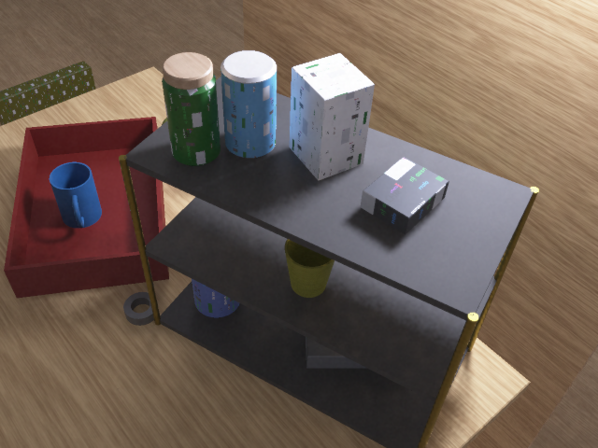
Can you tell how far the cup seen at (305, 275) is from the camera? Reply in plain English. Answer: The z-distance from the camera to the cup seen at (305, 275) is 33.6 in.
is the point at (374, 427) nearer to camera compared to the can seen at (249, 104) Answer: Nope.
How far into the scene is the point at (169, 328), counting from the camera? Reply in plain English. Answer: The camera sees the point at (169, 328) at a depth of 42.4 in.
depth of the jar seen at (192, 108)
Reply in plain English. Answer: Looking through the camera, the jar seen at (192, 108) is about 29.3 in away.
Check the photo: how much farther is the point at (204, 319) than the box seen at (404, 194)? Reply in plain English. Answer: From the camera, the point at (204, 319) is more distant than the box seen at (404, 194) by 13.0 in.
